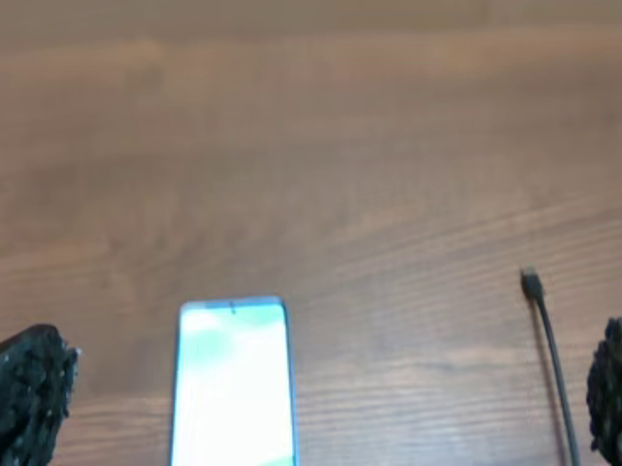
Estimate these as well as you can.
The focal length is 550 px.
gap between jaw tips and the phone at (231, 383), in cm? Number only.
29.0
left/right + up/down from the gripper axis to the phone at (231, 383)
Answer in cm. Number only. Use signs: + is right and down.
(-6.8, 21.3)
